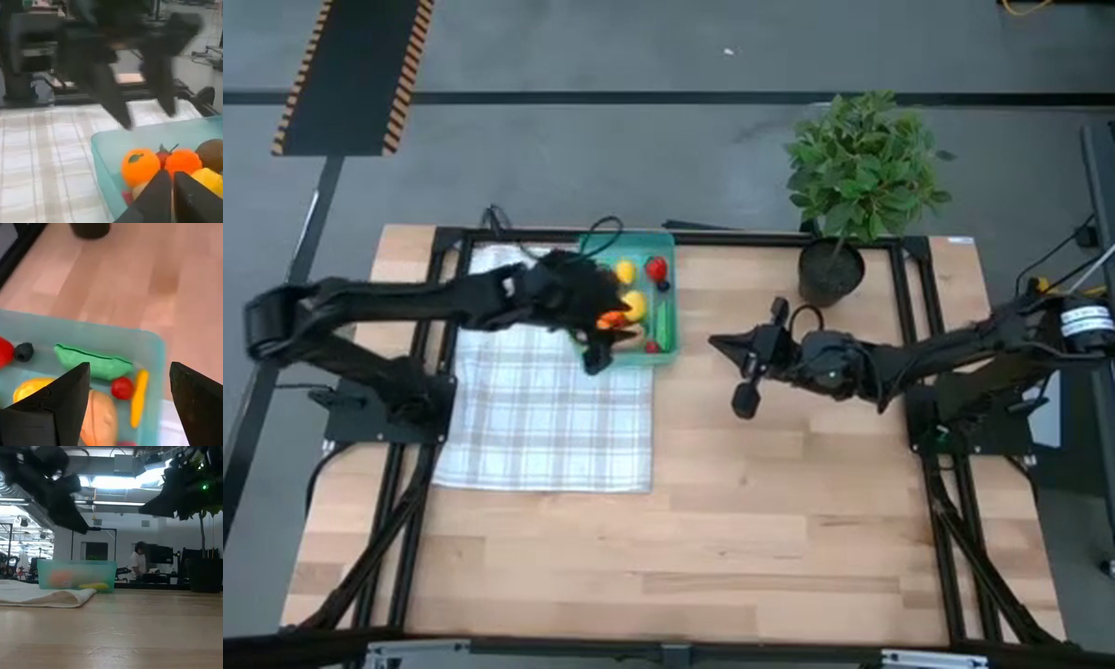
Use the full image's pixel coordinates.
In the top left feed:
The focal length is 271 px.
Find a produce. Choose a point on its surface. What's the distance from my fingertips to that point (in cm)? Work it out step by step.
Where the fingertips would meet: at (169, 188), depth ≈ 10.9 cm
Produce: at (182, 163), depth ≈ 35.5 cm
Ahead = object depth − fingertip depth = 35.5 − 10.9 = 24.6 cm
Right of the fingertips ≈ 4.1 cm
Down from the fingertips ≈ 1.0 cm
Total distance = √(ahead² + right² + down²) = √(24.6² + 4.1² + 1.0²) = 25.0 cm
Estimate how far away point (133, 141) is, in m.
0.380
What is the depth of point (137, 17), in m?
0.243
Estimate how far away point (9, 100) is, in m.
0.524
